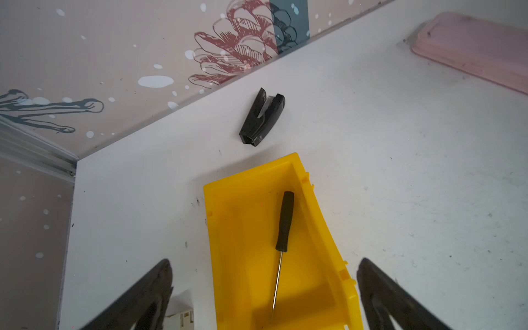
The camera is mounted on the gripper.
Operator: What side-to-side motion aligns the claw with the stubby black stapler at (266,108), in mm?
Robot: About 12mm to the right, I think.
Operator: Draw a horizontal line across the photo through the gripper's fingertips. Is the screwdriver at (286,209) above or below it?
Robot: The screwdriver at (286,209) appears above the gripper's fingertips in the photo.
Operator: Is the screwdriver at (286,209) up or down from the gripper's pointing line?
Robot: It's down in the gripper's frame.
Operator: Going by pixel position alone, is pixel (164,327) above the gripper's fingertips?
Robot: No.
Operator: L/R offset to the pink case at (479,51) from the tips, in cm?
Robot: Best guess: 34.4cm to the right.
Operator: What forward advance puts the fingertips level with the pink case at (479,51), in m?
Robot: Roughly 0.265m ahead of the tips.
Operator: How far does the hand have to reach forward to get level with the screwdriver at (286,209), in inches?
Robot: The screwdriver at (286,209) is 5.3in ahead.
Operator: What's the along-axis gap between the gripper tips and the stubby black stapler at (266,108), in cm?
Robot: Approx. 27.7cm.
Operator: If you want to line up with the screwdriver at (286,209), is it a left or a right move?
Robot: Going by the photo, right.
